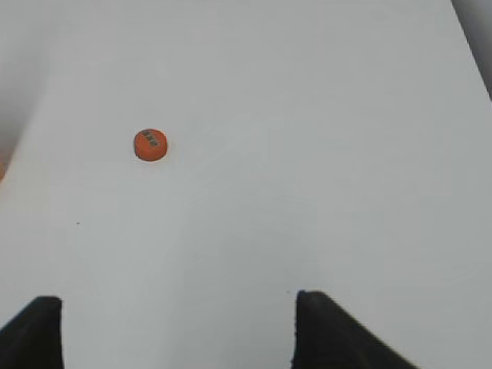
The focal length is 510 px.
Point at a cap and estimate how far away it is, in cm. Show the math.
Pixel: (149, 143)
Endpoints: (133, 145), (167, 145)
Size in pixels = 167 − 133 = 34 px
True size ≈ 3.0 cm
Depth = focal length × true size / size in pixels = 510 × 3.0 / 34 = 45.0 cm
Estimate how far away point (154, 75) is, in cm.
52.3
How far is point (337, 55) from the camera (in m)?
0.56
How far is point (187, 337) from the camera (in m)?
0.36
